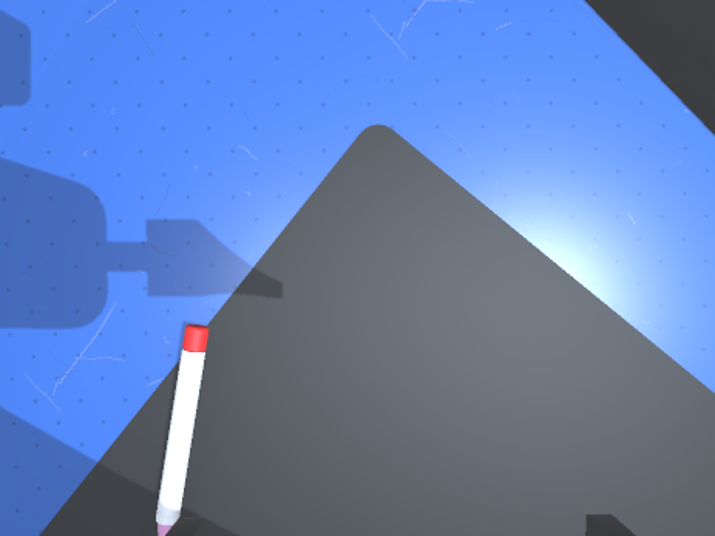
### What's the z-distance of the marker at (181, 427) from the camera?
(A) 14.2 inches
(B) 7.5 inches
(A) 14.2 inches

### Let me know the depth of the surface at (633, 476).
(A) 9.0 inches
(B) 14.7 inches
(B) 14.7 inches

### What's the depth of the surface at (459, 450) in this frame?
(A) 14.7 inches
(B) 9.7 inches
(A) 14.7 inches

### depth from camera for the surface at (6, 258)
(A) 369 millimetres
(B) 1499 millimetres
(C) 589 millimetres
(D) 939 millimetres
(A) 369 millimetres

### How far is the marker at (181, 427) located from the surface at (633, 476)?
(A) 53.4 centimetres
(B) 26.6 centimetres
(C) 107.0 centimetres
(B) 26.6 centimetres

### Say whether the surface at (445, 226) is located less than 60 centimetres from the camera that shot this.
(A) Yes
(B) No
(A) Yes

